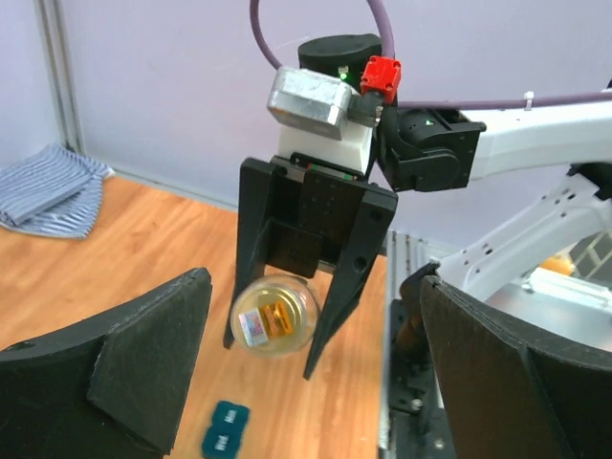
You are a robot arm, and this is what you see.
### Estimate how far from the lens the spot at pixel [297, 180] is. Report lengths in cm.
24.9 cm.

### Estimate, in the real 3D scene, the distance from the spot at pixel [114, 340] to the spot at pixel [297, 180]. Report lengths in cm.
18.2 cm.

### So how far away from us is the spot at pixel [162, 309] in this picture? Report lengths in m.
0.104 m.

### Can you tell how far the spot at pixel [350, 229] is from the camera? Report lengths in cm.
25.3 cm.

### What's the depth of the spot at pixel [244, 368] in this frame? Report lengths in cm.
48.7 cm.

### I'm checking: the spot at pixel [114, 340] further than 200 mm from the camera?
No.

